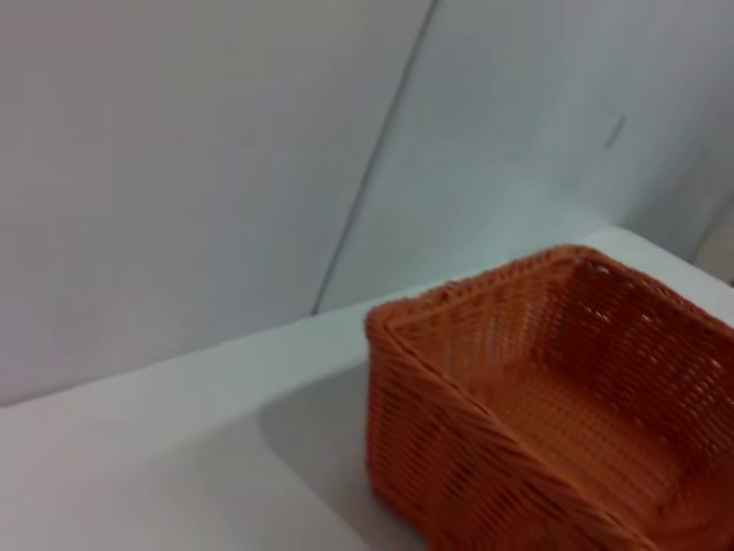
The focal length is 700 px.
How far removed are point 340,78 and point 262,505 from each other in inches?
8.78

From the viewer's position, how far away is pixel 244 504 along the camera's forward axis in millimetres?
331

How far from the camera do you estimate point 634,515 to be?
401 millimetres

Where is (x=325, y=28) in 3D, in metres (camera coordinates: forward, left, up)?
(0.350, 0.017, 0.125)

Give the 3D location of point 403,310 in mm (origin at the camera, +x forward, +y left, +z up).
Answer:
(356, -22, -16)

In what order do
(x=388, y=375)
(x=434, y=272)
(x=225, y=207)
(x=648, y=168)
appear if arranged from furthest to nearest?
(x=648, y=168)
(x=434, y=272)
(x=225, y=207)
(x=388, y=375)

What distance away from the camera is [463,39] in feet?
1.438

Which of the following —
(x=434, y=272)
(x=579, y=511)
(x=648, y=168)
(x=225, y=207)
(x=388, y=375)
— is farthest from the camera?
(x=648, y=168)

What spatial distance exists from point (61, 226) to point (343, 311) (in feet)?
0.797

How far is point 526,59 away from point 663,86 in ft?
1.022

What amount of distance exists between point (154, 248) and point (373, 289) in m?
0.220

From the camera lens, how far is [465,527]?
31.5 centimetres

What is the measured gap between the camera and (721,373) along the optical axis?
46.0 centimetres

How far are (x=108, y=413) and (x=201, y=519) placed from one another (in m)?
0.077

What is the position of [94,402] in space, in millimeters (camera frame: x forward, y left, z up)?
(358, 134, -63)

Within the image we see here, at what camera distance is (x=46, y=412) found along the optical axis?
0.341 m

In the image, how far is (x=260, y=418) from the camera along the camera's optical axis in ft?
1.266

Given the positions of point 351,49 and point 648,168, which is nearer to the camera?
point 351,49

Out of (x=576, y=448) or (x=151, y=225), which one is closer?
(x=151, y=225)

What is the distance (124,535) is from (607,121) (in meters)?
0.578

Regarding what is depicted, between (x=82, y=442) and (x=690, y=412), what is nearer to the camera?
(x=82, y=442)

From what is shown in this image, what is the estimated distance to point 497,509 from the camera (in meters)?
0.295

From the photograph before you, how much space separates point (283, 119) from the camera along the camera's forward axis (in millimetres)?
364
